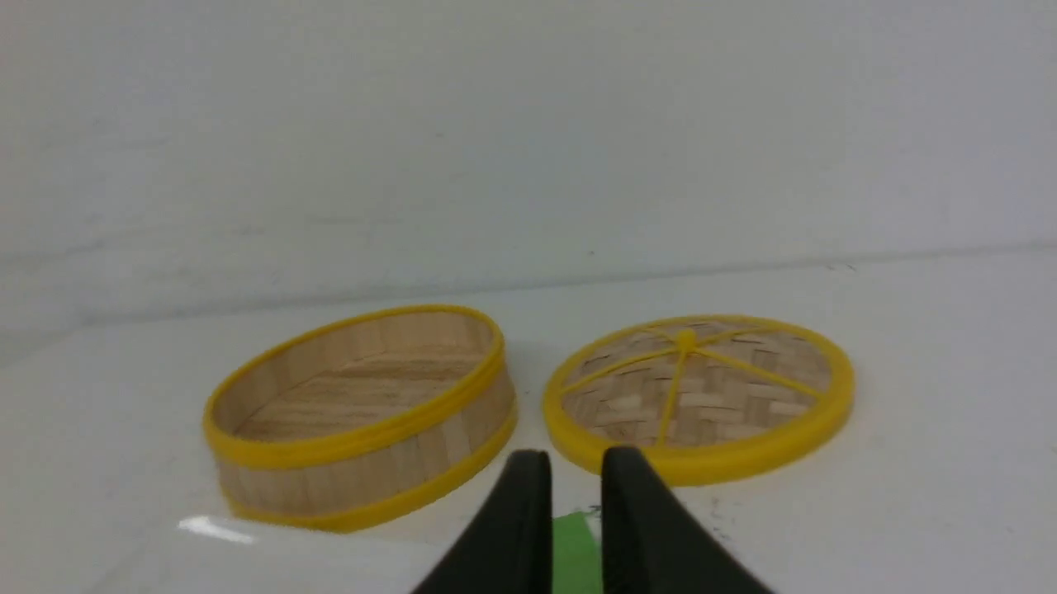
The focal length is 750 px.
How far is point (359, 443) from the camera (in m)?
0.47
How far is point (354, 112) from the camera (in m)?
0.82
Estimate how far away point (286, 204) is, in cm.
89.0
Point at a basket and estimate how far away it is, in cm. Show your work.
Location: (310, 442)
Endpoints: (216, 463), (509, 379)
Apparent size = √((509 - 216)² + (463 - 379)²) = 305 px
Actual size ≈ 20.6 cm
Depth = focal length · actual size / apparent size = 750 · 20.6 / 305 = 50.7 cm
